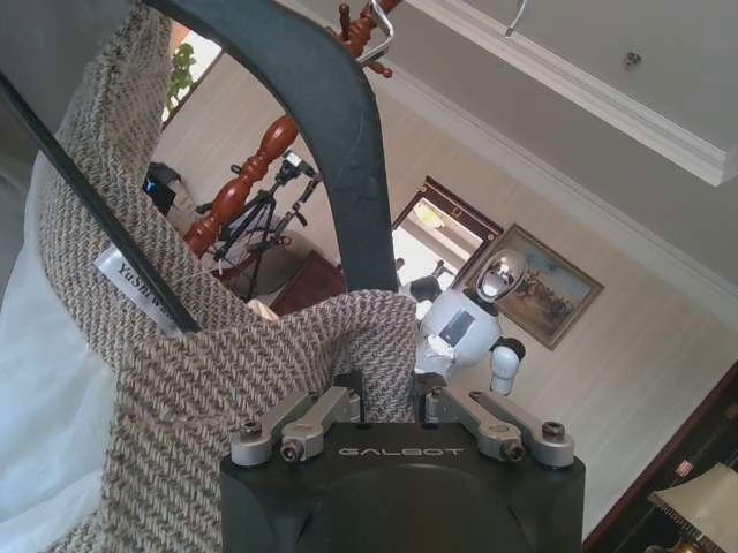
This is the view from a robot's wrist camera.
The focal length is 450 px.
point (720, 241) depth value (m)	2.77
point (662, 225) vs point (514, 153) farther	point (514, 153)
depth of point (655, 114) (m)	2.40
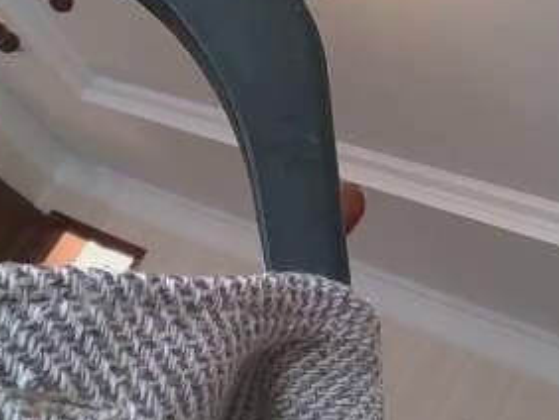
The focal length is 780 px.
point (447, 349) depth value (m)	3.87
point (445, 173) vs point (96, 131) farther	point (96, 131)
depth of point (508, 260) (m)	3.24
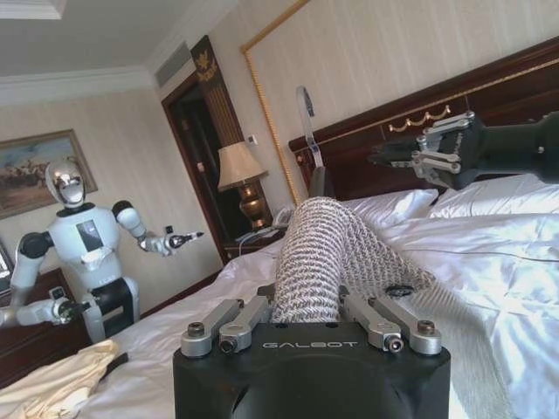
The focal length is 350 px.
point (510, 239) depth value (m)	1.00
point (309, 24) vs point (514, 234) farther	point (309, 24)
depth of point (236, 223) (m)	4.14
